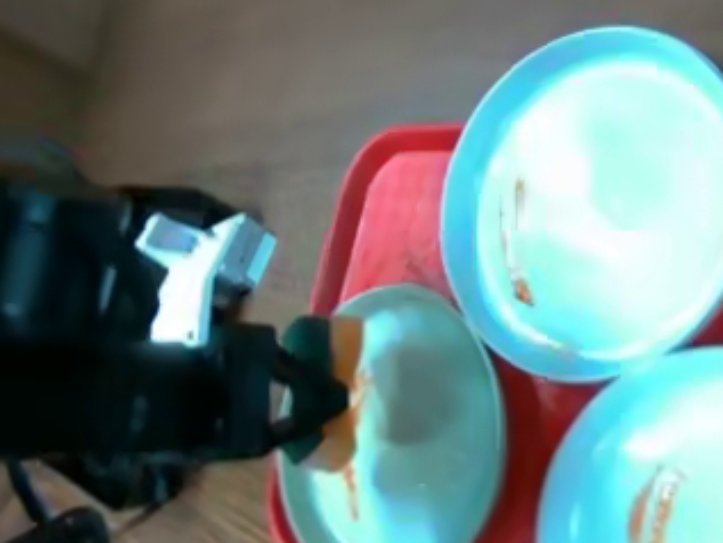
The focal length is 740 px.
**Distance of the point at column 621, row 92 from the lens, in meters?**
0.374 m

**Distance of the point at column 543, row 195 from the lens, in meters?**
0.411 m

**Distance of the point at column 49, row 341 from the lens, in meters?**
0.318 m

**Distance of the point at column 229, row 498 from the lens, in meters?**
0.576 m

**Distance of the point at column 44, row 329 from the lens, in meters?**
0.313 m

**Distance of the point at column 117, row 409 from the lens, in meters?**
0.341 m

